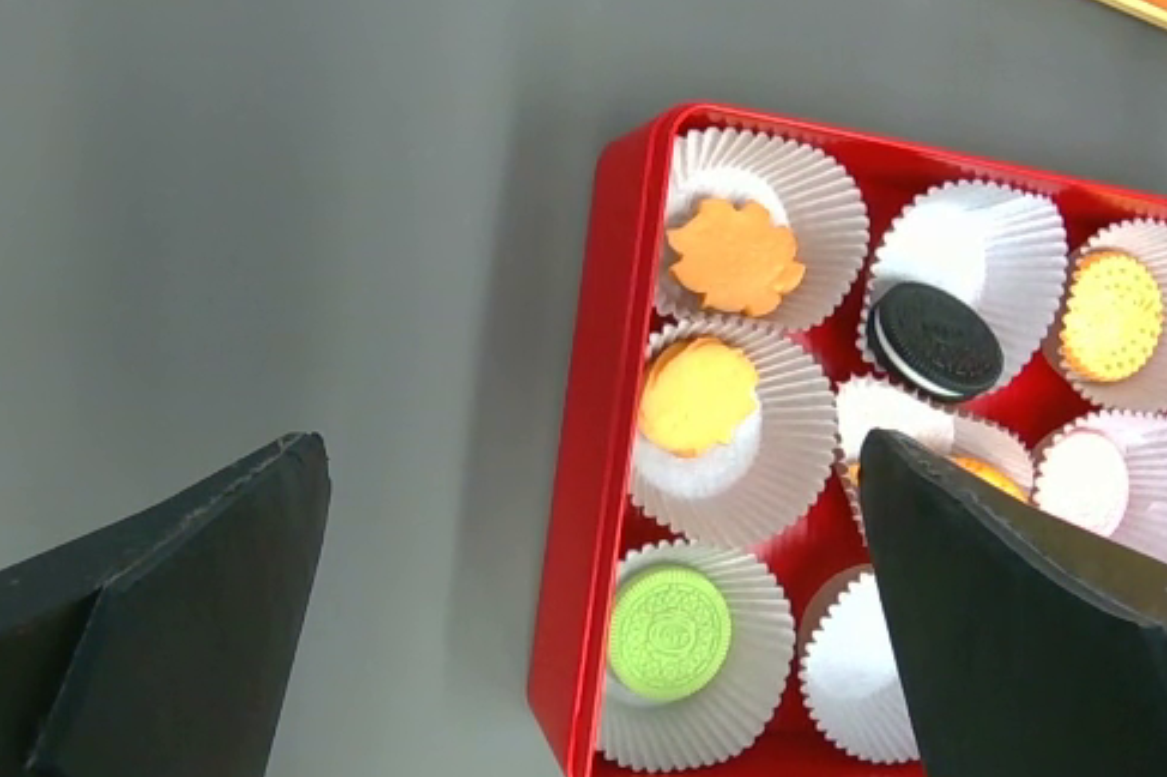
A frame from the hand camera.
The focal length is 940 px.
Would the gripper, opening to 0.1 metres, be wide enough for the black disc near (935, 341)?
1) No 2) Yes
2) Yes
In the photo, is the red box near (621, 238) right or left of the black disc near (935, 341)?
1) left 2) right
1) left
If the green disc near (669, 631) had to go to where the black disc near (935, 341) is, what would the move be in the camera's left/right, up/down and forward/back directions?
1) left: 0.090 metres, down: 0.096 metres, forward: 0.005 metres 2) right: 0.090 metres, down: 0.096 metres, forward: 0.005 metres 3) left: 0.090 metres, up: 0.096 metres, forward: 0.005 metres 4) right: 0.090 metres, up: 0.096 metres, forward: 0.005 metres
4) right: 0.090 metres, up: 0.096 metres, forward: 0.005 metres
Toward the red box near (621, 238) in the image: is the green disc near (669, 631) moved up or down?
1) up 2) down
1) up
